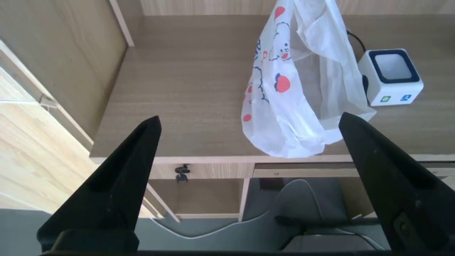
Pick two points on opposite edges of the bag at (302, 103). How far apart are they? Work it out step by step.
Real size ~ 25.5 cm
Edges: (271, 15), (320, 152)
Size in the image = sqrt((320 - 271)**2 + (152 - 15)**2) = 145 px
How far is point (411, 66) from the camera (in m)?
0.501
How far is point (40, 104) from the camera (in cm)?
38.4
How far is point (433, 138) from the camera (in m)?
0.478
